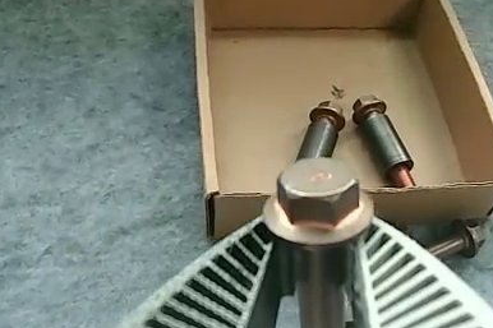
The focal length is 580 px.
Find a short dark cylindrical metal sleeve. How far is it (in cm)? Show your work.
Pixel: (388, 151)
Edge pixels: (370, 151), (398, 136)
Apparent span = sqrt((398 - 370)^2 + (151 - 136)^2) = 32 px
Actual span ≈ 1.7 cm
Depth = focal length * actual span / apparent span = 580 * 1.7 / 32 = 30.8 cm
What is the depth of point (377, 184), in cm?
31.2
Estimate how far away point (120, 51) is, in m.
0.35
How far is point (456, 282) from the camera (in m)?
0.10
